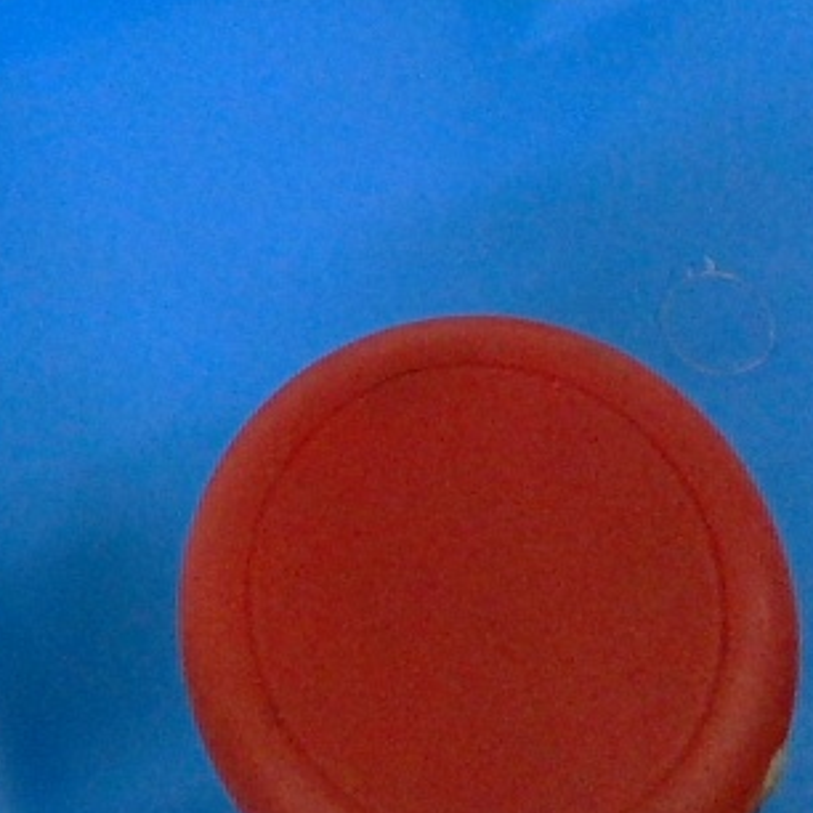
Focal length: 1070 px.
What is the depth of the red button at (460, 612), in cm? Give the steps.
True size ≈ 3.8 cm
Opposite edges: (181, 612), (793, 612)
Size in pixels = 793 − 181 = 612 px
Distance from the camera = focal length × true size / size in pixels = 1070 × 3.8 / 612 = 6.6 cm
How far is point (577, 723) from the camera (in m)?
0.064
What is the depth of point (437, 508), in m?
0.069
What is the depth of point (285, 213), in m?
0.166
